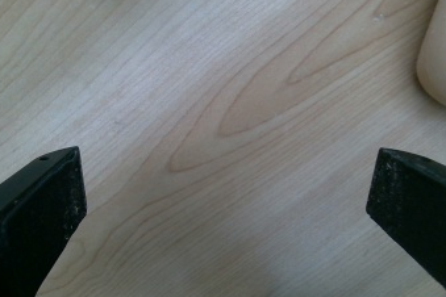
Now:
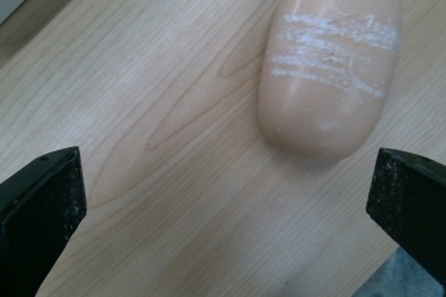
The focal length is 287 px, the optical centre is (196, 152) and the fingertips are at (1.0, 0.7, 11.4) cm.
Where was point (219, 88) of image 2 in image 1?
[373, 28]
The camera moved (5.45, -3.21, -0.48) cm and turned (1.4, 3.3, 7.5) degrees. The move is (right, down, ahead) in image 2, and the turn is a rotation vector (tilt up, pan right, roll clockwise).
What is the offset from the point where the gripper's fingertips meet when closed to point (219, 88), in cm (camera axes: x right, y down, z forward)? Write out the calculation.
Match in image 1: (373, 28)
Lens distortion: small
Corrected for the turn = (373, 28) rotated by (-1.4, -3.3, -7.5) degrees = (333, 20)
Disparity in x = 333 − 219 = 114 px
Pixels from centre = 333 − 196 = 137 px
Depth = (focal length × move right − pixels from centre × move ahead) ÷ disparity = (287 × 5.45 − 137 × (-0.48)) ÷ 114 = (1564.15 − (-65.76)) ÷ 114 = 1629.91 ÷ 114 = 14.3 cm
Right of the camera = (x − centre x) × depth ÷ focal length = (219 − 196) × 14.3 ÷ 287 = 1.1 cm
Down from the camera = (y − centre y) × depth ÷ focal length = (88 − 152) × 14.3 ÷ 287 = -3.2 cm
From the fingertips = (right, down, depth) − fingertips = (1.1, -3.2, 14.3) − (1.0, 0.7, 11.4) = (0.1, -3.9, 2.9) cm
Between the fingers? no
